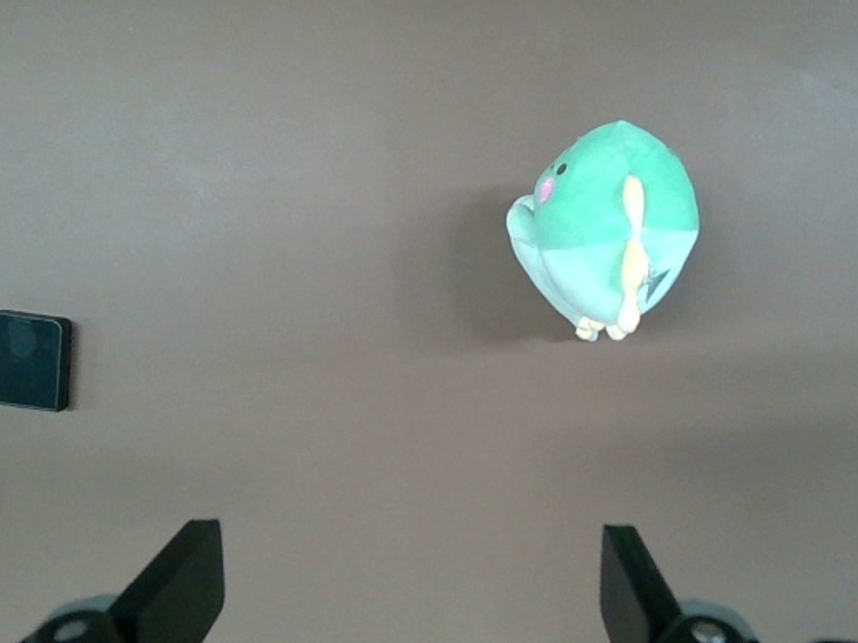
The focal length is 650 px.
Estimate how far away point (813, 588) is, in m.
0.585
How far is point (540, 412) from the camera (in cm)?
57.7
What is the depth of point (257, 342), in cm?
57.7
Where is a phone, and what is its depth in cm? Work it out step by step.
Pixel: (24, 362)
Endpoints: (23, 407), (28, 314)
Apparent size = √((28 - 23)² + (407 - 314)²) = 93 px
Real size ≈ 8.5 cm
Depth = focal length × real size / apparent size = 650 × 8.5 / 93 = 59.4 cm
